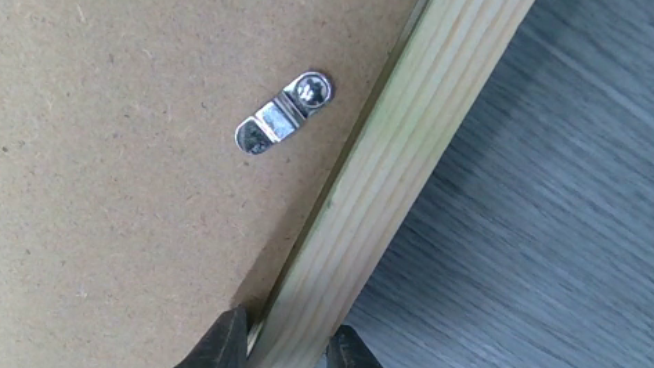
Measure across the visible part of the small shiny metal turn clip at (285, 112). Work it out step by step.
Physical size ≈ 2.4 cm
Edges: (242, 148), (328, 78)
Size in the image = √((328 − 242)² + (148 − 78)²) = 111 px
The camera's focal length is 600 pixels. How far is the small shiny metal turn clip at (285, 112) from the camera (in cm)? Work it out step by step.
Distance = focal length × physical size / size in the image = 600 × 2.4 / 111 = 13.0 cm
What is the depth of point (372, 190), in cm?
12.0
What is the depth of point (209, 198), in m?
0.142
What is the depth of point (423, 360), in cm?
15.9
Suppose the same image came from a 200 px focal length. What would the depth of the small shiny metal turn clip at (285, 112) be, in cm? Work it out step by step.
Distance = focal length × physical size / size in the image = 200 × 2.4 / 111 = 4.3 cm
